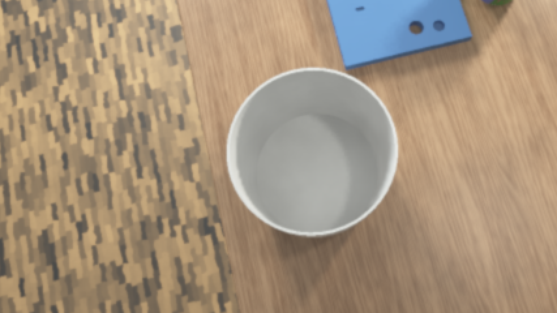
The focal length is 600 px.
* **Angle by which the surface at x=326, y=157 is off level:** 0°
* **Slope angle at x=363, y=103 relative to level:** 86°
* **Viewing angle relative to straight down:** 13°
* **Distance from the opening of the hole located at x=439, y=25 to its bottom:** 0.008 metres
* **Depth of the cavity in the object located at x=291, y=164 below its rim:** 0.129 metres
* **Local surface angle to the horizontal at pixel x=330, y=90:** 86°
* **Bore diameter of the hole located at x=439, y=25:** 0.015 metres
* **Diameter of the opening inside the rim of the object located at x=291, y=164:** 0.167 metres
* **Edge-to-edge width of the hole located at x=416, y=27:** 0.019 metres
